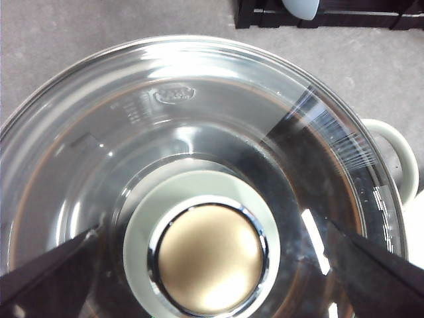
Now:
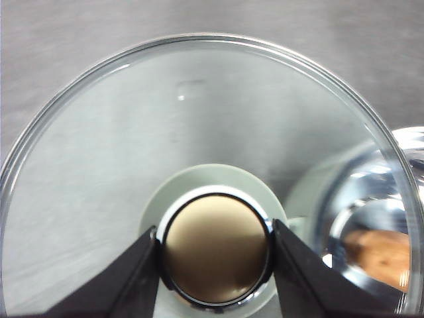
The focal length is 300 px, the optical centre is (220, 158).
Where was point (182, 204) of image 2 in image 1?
moved
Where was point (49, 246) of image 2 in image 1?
out of view
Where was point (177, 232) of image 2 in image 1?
moved
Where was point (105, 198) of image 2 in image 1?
out of view
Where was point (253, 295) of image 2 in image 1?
moved
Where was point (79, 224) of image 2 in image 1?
out of view
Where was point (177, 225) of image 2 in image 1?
moved
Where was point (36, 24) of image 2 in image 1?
out of view
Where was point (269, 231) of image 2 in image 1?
on the gripper
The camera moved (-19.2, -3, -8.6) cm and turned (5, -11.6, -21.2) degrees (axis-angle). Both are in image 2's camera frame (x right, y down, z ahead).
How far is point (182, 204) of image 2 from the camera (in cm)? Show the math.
Same point in image 1: it moved, so can't triangulate
Depth ≈ 10.9 cm
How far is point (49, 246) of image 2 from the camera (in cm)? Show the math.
Same point in image 1: out of view, so can't triangulate
Depth ≈ 38.7 cm
